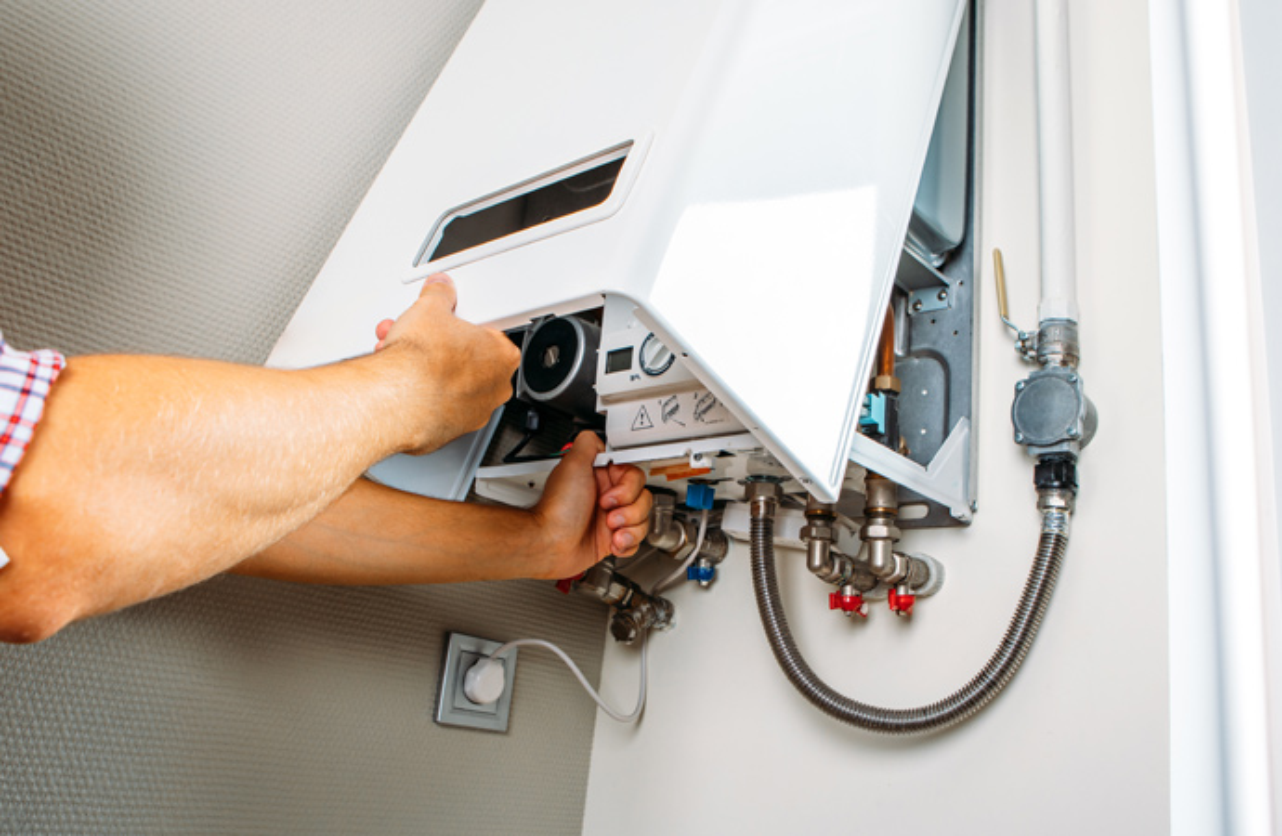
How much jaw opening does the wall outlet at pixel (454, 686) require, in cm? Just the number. 8.4
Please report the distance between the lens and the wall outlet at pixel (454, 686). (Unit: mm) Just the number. 1058
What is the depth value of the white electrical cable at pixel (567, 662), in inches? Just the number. 41.9
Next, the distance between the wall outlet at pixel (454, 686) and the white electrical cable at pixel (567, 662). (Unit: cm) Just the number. 10.6
